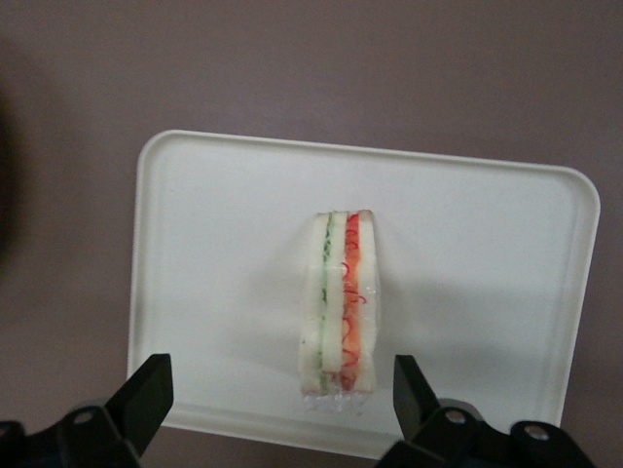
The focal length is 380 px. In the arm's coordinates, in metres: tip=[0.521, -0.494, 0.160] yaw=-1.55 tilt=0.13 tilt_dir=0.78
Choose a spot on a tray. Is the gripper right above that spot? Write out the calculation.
Tray: pixel (214, 245)
Spot straight below the gripper: (310, 302)
Error right in the image ≈ -0.088 m
Error up in the image ≈ 0.037 m
Image right, in the arm's axes = (cos(yaw), sin(yaw)) = (cos(-1.55), sin(-1.55)) = (0.021, -1.000)
Image up, in the arm's axes = (-sin(yaw), cos(yaw)) = (1.000, 0.021)
Move = error right × image right + error up × image up = -0.088 × (0.021, -1.000) + 0.037 × (1.000, 0.021) = (0.035, 0.089) m
New position = tip + move = (0.521, -0.494) + (0.035, 0.089) = (0.556, -0.405) m
Distance to move = √(0.035² + 0.089²) = 0.096 m
Lined up (within 0.02 m)? 0.096 ≥ 0.02, so no
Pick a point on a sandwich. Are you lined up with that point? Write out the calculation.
Sandwich: pixel (338, 302)
Spot straight below the gripper: (310, 302)
Error right in the image ≈ 0.020 m
Error up in the image ≈ 0.001 m
Image right, in the arm's axes = (cos(yaw), sin(yaw)) = (cos(-1.55), sin(-1.55)) = (0.021, -1.000)
Image up, in the arm's axes = (-sin(yaw), cos(yaw)) = (1.000, 0.021)
Move = error right × image right + error up × image up = 0.020 × (0.021, -1.000) + 0.001 × (1.000, 0.021) = (0.001, -0.020) m
New position = tip + move = (0.521, -0.494) + (0.001, -0.020) = (0.522, -0.514) m
Distance to move = √(0.001² + (-0.020)²) = 0.02002 m
Lined up (within 0.02 m)? 0.02002 ≥ 0.02, so no
